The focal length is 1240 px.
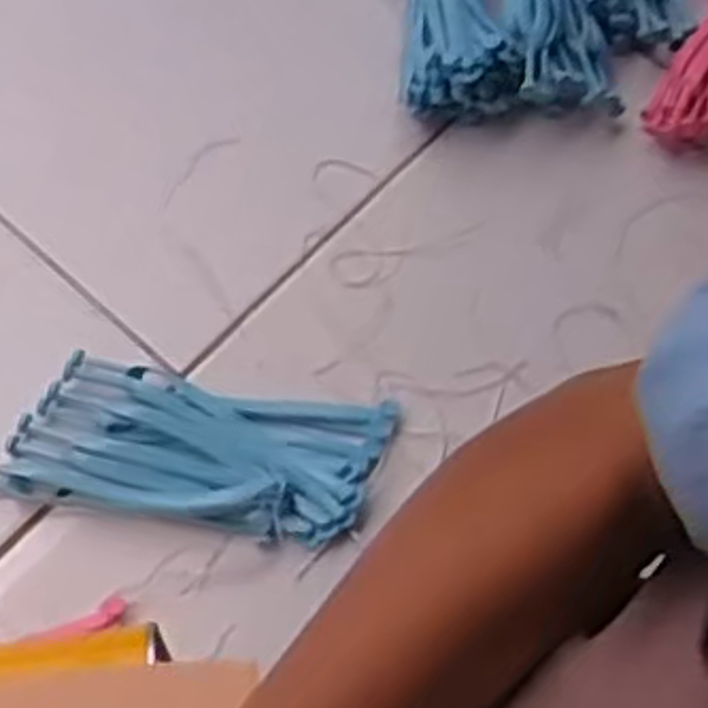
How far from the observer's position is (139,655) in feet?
1.544

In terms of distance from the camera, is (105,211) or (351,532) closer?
(351,532)

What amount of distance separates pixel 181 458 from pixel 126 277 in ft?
0.413

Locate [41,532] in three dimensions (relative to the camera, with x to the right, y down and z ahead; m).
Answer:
(-0.180, 0.103, 0.706)

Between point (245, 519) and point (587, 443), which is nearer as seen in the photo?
point (587, 443)

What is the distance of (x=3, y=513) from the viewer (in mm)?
709

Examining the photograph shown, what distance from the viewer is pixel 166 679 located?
17.55 inches

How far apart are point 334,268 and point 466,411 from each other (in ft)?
0.407

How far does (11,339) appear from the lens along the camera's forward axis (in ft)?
2.467

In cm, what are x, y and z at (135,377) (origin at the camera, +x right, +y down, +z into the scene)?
(-13.0, 1.4, 73.4)

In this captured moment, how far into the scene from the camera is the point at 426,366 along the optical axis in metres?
0.759

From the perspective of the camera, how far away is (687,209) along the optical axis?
80.6 centimetres

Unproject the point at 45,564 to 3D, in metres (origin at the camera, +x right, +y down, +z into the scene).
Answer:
(-0.177, 0.121, 0.703)

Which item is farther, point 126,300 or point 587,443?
point 126,300

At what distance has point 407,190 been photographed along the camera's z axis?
2.610 feet

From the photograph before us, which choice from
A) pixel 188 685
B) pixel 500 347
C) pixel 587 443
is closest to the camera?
pixel 587 443

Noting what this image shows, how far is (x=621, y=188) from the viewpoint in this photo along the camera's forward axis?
81.5cm

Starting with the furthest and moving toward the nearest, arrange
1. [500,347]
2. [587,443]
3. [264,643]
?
[500,347]
[264,643]
[587,443]

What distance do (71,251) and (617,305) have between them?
345 mm

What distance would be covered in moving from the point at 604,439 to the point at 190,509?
15.74 inches

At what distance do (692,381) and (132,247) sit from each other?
0.521 m

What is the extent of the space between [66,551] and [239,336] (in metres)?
0.164

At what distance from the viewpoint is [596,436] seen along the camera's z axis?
35.0 cm
